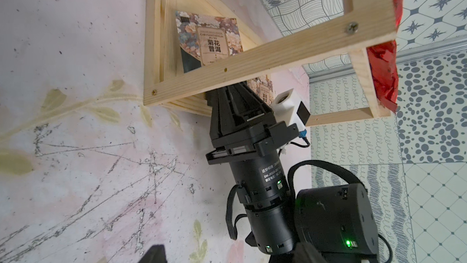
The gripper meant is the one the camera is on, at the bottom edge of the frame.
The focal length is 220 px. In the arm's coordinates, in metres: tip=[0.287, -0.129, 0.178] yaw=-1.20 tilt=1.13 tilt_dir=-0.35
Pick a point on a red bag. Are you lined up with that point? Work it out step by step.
Red bag: at (382, 53)
Where the gripper would land if it went straight down: (75, 229)
Offset right in the picture ≈ 0.167 m
Offset up in the picture ≈ 0.157 m
Picture right, in the arm's axes = (cos(yaw), sin(yaw)) = (cos(-1.20), sin(-1.20)) = (0.362, -0.932)
Picture up, in the arm's axes = (-sin(yaw), cos(yaw)) = (0.932, 0.362)
Move = offset right · picture right + offset up · picture up = 0.167 · (0.362, -0.932) + 0.157 · (0.932, 0.362) = (0.207, -0.099) m
New position = tip + move = (0.287, -0.129) + (0.207, -0.099) = (0.494, -0.228) m
Length of the move = √(0.207² + (-0.099)²) = 0.229 m
Lined up (within 0.02 m)? 0.229 ≥ 0.02, so no
